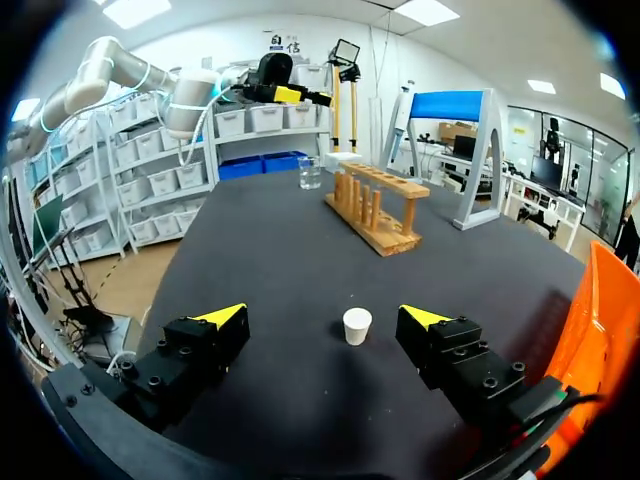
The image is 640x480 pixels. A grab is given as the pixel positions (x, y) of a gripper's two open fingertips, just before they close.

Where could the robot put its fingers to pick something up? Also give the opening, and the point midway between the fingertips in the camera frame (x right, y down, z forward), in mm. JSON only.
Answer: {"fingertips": [[330, 330], [381, 334]], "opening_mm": 42, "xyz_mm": [25, 79, 156]}

